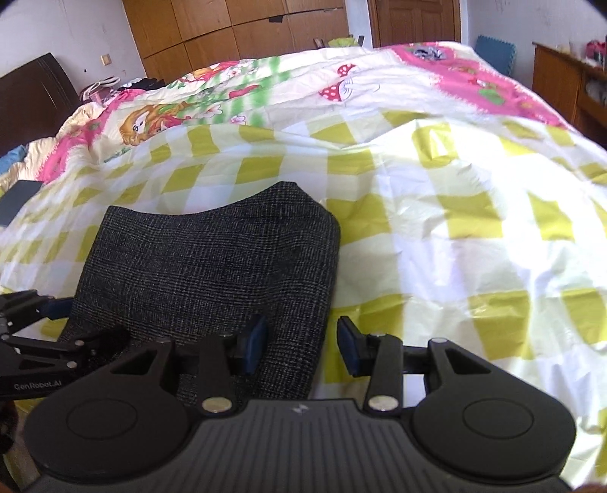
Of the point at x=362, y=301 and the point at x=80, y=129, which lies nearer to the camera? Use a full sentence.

The nearer to the camera, of the point at x=362, y=301 and the point at x=80, y=129, is the point at x=362, y=301.

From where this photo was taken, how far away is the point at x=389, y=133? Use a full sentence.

The scene depth at the point at x=389, y=133 is 30.6 centimetres.

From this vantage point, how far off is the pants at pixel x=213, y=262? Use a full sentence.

Along the camera's viewing axis, the pants at pixel x=213, y=262 are 20.5 centimetres out.

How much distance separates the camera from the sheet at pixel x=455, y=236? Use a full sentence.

The distance between the lens and the sheet at pixel x=455, y=236 is 21.1 centimetres.

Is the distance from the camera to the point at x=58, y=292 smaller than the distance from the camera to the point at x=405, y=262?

nope

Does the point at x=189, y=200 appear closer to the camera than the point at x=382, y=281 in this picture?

nope

